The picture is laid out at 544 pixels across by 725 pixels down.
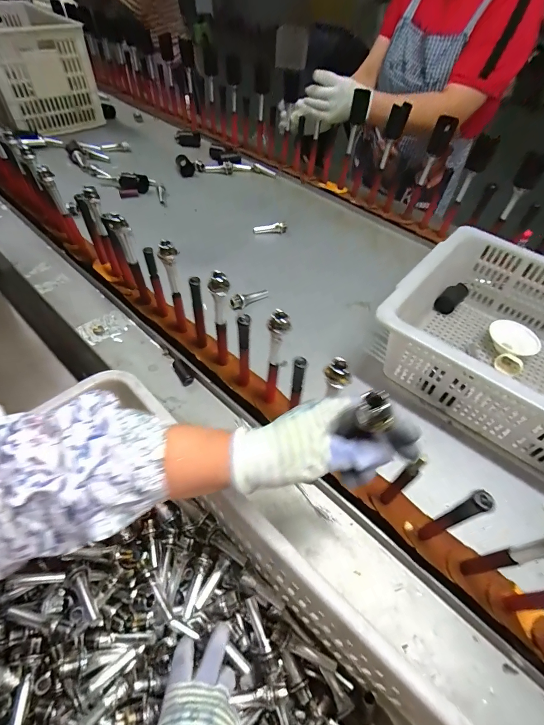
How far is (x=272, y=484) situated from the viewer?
0.286 meters

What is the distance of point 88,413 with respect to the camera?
29.2 centimetres

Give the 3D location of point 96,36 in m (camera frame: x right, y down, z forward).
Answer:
(-0.821, -1.524, 1.653)

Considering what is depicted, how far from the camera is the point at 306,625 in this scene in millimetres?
439

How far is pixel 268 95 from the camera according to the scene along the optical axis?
1.122m

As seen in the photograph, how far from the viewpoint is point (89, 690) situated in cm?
38.1

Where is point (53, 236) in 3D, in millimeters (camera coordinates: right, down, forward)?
(-520, -300, 840)

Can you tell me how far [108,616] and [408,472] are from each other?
1.291 feet

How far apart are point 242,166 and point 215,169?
92mm

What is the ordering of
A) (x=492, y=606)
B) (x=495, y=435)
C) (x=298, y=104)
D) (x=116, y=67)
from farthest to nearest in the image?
(x=116, y=67) → (x=298, y=104) → (x=495, y=435) → (x=492, y=606)

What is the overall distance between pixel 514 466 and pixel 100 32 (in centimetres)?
227.3

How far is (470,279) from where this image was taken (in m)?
0.759

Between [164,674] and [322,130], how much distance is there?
1.253 meters

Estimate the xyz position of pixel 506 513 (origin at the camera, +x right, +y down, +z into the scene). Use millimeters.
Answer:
(317, 204, 477)

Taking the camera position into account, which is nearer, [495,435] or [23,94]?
[495,435]

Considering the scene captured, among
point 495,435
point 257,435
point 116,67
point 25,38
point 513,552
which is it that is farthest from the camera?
point 116,67

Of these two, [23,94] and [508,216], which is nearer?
[508,216]

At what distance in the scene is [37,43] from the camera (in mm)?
1216

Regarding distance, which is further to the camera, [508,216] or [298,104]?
[298,104]

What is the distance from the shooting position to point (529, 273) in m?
0.688

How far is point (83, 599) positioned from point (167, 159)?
1386 millimetres

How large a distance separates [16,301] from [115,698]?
3.659ft

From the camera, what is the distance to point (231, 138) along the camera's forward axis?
4.411 ft
